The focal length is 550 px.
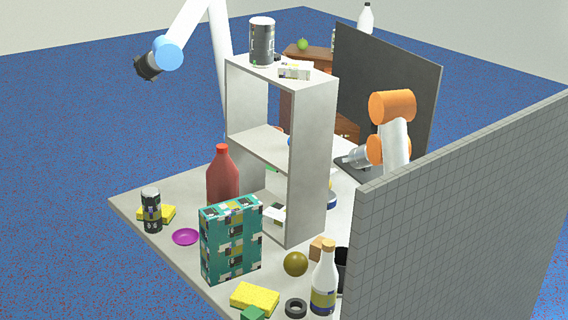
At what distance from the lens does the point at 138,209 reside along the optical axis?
5.379 feet

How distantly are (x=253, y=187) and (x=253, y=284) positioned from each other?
0.460 m

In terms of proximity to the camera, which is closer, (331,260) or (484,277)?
(331,260)

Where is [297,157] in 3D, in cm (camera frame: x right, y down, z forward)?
(3.5, -0.6, 141.9)

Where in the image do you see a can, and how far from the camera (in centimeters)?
(261, 42), 140.6 centimeters

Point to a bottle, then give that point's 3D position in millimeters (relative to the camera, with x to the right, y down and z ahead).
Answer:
(324, 284), at (90, 279, 1227)

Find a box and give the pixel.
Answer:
(230, 239)

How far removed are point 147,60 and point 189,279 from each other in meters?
0.617

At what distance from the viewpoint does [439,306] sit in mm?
1205

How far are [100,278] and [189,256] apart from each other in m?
1.260

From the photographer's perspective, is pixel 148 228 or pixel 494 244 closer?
pixel 494 244

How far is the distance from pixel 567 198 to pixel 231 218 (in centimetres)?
94.6

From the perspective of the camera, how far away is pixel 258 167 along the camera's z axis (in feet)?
5.757

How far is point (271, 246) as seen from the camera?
156.2 cm

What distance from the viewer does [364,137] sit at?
6.224ft

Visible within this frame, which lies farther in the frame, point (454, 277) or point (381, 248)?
point (454, 277)

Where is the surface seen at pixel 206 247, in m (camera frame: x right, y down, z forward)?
(-0.190, 0.215, 1.350)

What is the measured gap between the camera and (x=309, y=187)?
150.2 centimetres

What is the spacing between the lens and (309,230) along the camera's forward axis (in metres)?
1.582

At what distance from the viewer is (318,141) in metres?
1.449
